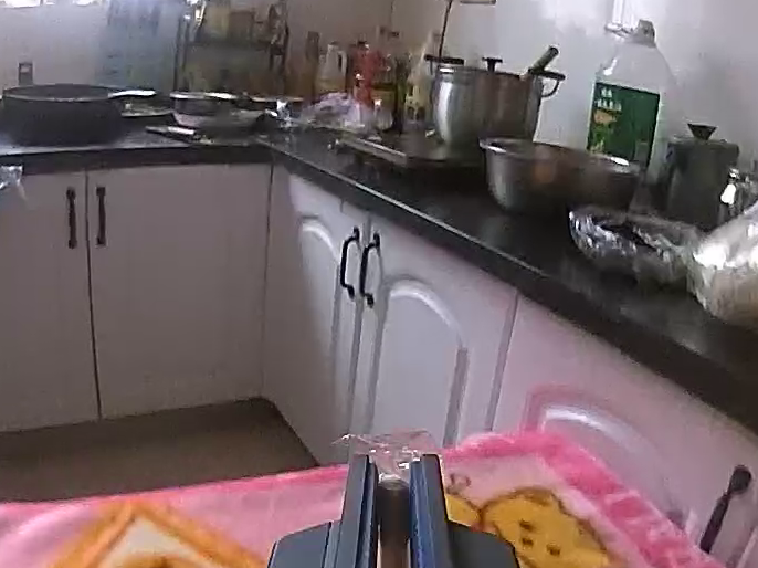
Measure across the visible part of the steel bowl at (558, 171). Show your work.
True size ≈ 22.3 cm
Opposite edges: (486, 172), (633, 191)
Size in pixels = √((633 - 486)² + (191 - 172)²) = 148 px
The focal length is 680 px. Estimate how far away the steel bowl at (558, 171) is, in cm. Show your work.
Depth = focal length · true size / size in pixels = 680 · 22.3 / 148 = 102.5 cm
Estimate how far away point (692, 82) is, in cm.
114.9
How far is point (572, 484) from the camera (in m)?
0.668
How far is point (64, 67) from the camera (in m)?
1.624
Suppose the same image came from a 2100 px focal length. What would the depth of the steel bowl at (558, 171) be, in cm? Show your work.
Depth = focal length · true size / size in pixels = 2100 · 22.3 / 148 = 316.4 cm
